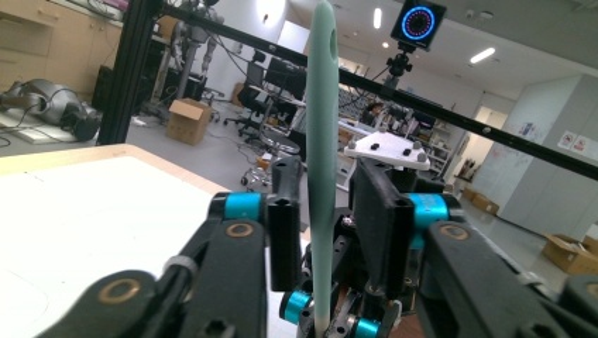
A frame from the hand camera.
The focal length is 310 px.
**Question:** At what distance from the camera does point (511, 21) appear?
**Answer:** Estimated at 4.26 m.

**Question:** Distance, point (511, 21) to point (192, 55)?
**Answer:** roughly 4.32 m

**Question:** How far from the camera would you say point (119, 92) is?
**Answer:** Approximately 1.25 m.

